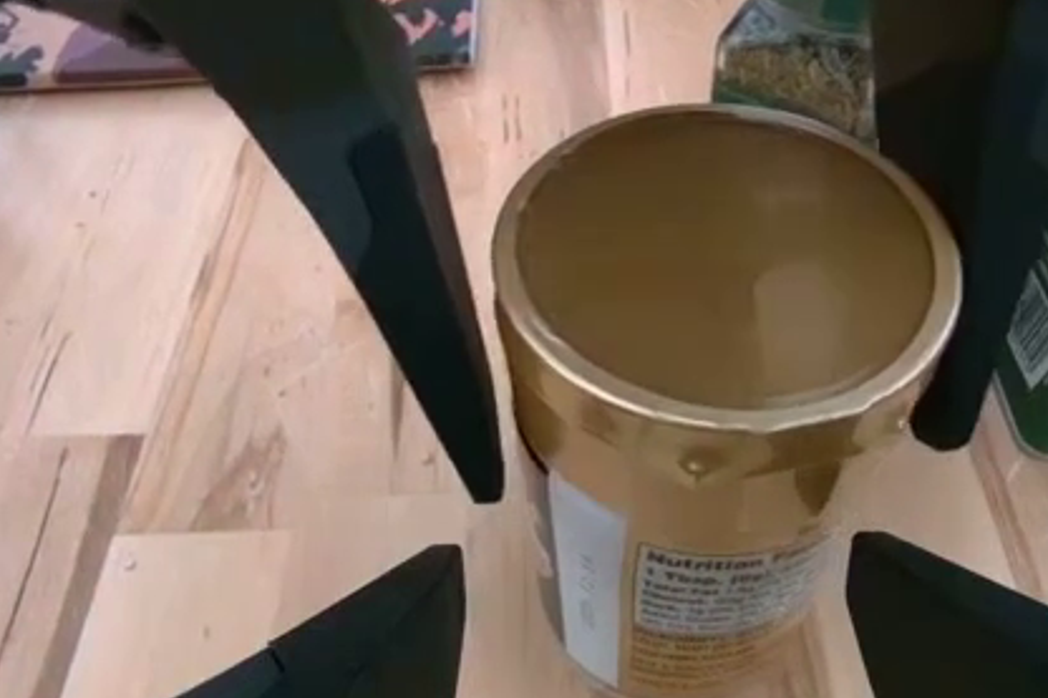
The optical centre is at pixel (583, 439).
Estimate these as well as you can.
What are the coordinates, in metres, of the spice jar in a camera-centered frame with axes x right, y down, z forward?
(0.017, -0.017, 0.107)

